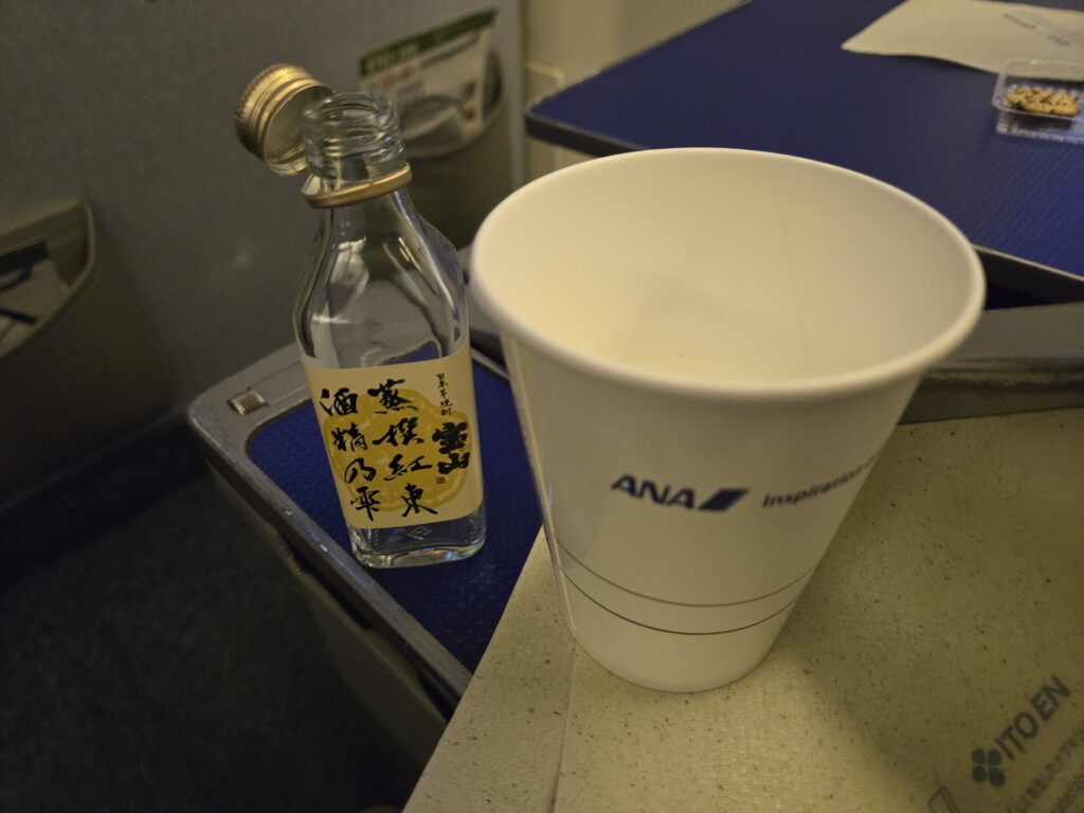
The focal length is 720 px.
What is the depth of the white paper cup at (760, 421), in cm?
14.2
